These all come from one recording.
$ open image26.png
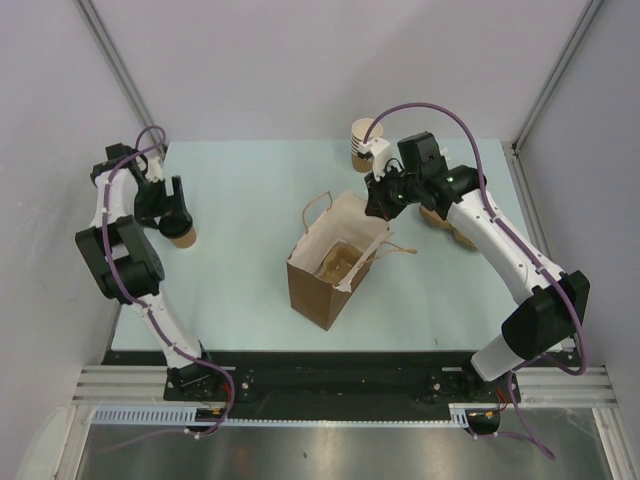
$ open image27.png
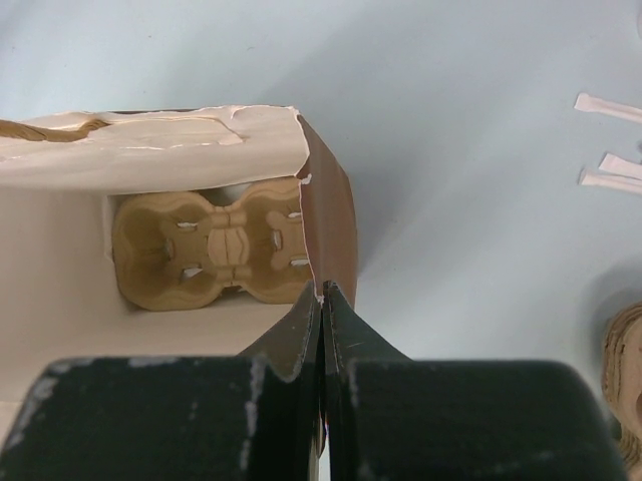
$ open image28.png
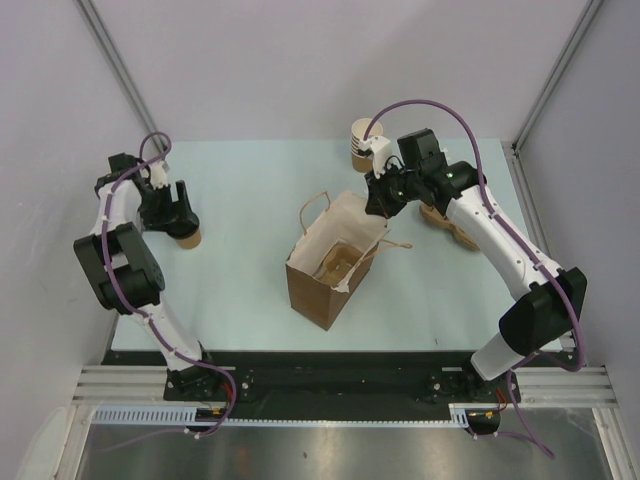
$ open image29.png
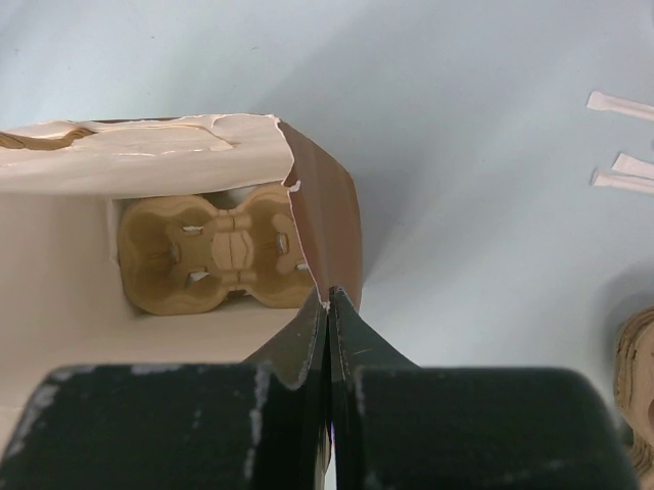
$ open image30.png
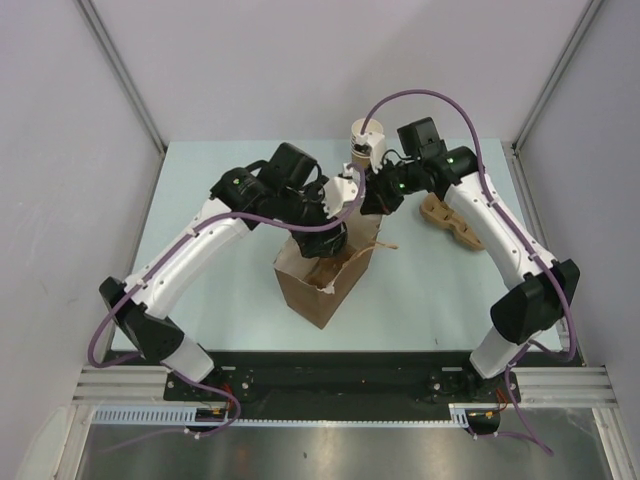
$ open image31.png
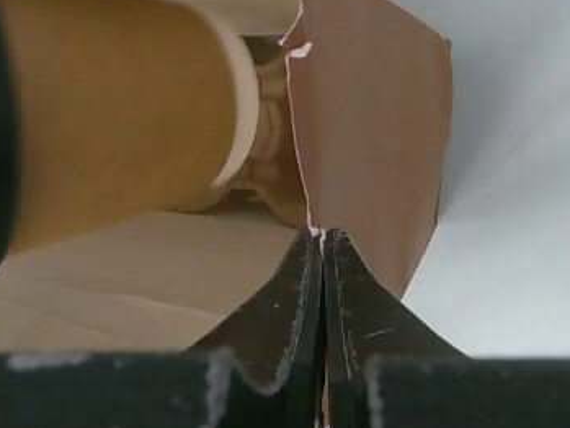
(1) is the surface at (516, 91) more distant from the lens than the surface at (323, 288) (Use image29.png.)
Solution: Yes.
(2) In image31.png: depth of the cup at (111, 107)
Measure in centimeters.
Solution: Approx. 16.0 cm.
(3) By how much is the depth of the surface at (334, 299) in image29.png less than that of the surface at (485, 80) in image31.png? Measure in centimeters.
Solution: 23.5 cm.
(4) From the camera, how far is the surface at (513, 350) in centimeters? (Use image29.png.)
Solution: Approx. 35.6 cm.
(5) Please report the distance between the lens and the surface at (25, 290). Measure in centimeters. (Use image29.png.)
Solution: Approx. 28.9 cm.
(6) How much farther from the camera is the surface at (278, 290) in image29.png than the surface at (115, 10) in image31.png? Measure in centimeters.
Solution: 18.1 cm.
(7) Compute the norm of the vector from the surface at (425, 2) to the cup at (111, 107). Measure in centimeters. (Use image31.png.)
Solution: Approx. 26.1 cm.
